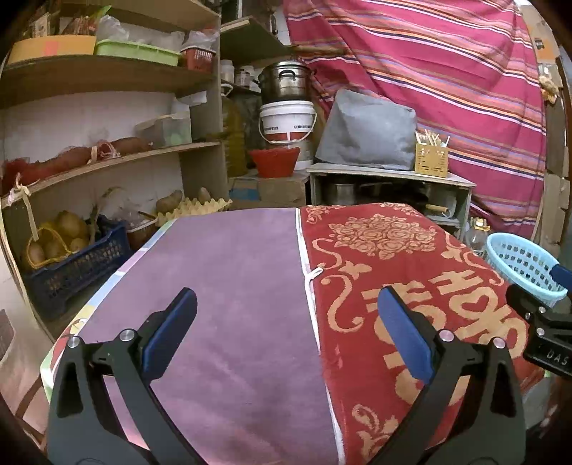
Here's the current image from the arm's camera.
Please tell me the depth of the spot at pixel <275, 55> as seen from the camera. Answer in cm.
109.2 centimeters.
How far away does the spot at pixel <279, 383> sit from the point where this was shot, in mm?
163 millimeters.
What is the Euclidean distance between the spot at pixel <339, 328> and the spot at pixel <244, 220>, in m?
0.385 meters.
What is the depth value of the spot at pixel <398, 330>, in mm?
82 millimeters.
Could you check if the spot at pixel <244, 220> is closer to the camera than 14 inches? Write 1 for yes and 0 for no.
0
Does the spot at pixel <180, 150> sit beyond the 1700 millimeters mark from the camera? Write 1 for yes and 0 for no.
0
